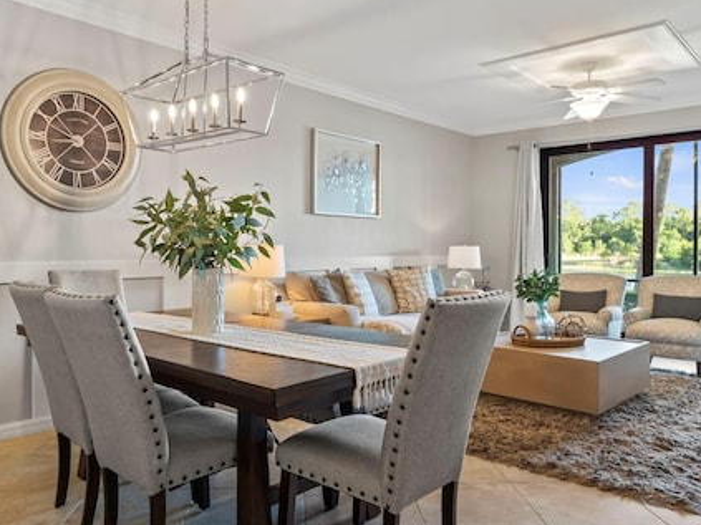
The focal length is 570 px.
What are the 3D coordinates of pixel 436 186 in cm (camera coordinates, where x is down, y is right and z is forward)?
(-87, 98, 654)

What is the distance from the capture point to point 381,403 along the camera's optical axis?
1844mm

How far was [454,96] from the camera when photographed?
5.56 meters

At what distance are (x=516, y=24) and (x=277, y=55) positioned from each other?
1727mm

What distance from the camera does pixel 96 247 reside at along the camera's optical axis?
3.50 meters

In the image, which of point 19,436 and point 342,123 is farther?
point 342,123

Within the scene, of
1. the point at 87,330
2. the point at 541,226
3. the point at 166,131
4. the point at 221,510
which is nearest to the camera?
the point at 87,330

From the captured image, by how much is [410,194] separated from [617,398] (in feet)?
10.3

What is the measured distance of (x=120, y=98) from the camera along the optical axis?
3560 millimetres

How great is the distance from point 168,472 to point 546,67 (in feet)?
13.4

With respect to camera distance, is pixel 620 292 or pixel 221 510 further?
pixel 620 292

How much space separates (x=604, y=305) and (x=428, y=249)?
1.89m

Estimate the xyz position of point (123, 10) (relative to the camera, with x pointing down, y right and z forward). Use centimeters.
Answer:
(-156, -141, 347)

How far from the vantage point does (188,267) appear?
234 cm

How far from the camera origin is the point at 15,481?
2.60 m

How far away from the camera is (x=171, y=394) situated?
2483 mm

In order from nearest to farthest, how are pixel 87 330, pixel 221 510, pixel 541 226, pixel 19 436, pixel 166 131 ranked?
pixel 87 330 < pixel 221 510 < pixel 19 436 < pixel 166 131 < pixel 541 226

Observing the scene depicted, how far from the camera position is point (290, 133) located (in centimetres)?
475

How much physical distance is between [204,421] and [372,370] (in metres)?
0.71

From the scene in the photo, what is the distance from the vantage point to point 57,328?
74.5 inches

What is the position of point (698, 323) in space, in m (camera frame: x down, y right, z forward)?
(0.50, 2.87, 4.83)

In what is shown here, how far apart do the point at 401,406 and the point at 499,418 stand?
2.22 metres

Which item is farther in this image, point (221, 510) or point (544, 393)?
point (544, 393)
